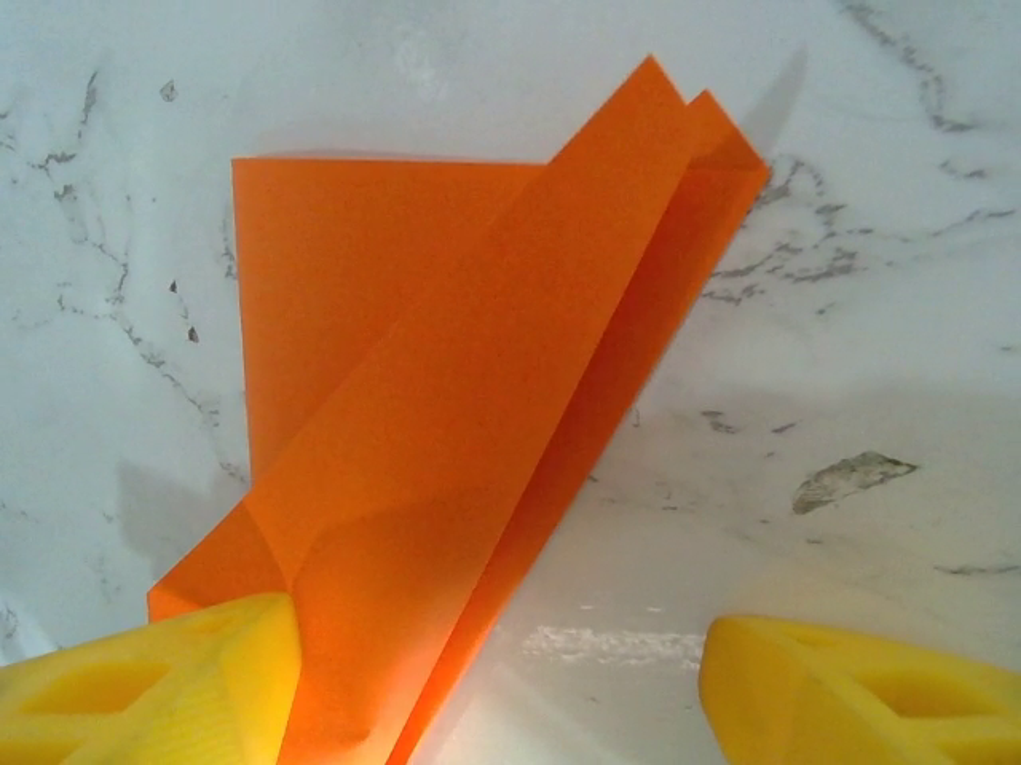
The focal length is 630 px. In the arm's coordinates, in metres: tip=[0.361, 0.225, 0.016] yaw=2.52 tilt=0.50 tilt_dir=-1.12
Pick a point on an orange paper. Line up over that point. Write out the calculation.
Orange paper: pixel (458, 322)
Spot straight below the gripper: (539, 600)
Offset right in the image ≈ -0.007 m
Offset up in the image ≈ 0.046 m
Image right, in the arm's axes = (cos(yaw), sin(yaw)) = (cos(2.52), sin(2.52)) = (-0.813, 0.582)
Image up, in the arm's axes = (-sin(yaw), cos(yaw)) = (-0.582, -0.813)
Move = offset right × image right + offset up × image up = -0.007 × (-0.813, 0.582) + 0.046 × (-0.582, -0.813) = (-0.021, -0.041) m
Goal = tip + move = (0.361, 0.225) + (-0.021, -0.041) = (0.340, 0.184) m
Distance to move = √((-0.021)² + (-0.041)²) = 0.046 m
Lined up to begin with (within 0.02 m)? 0.046 ≥ 0.02, so no
